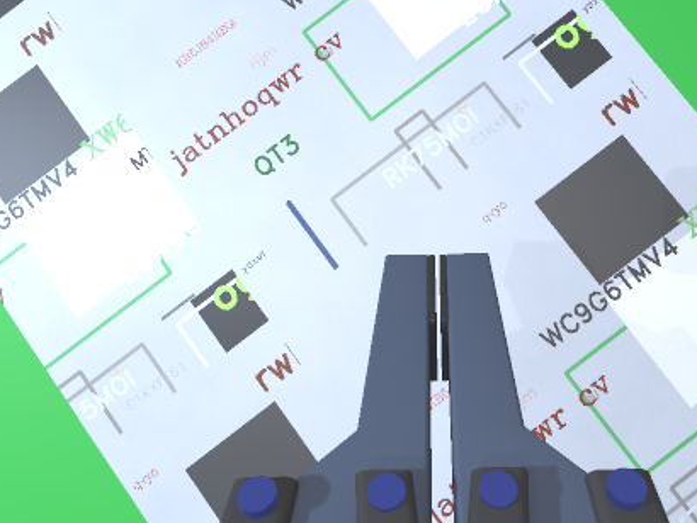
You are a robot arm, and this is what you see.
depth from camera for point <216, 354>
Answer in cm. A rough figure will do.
About 21 centimetres.
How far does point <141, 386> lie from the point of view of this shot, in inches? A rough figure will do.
I'd say 9 inches.
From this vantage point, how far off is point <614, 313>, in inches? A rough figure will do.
It's about 7 inches away.
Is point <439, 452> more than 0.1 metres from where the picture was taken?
Yes.
